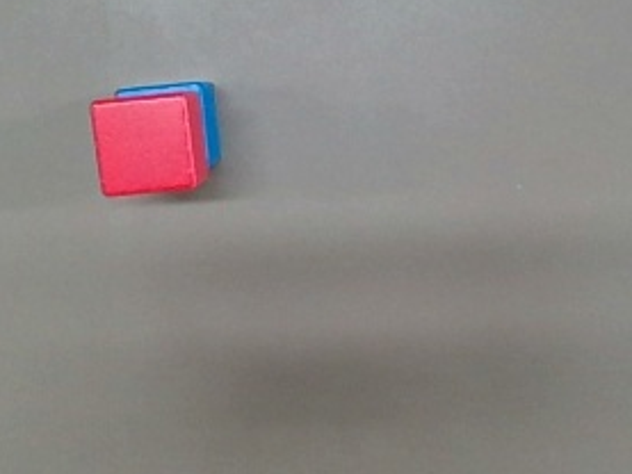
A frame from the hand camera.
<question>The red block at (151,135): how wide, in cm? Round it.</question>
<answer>5</answer>
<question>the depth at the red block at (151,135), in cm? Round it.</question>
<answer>44</answer>
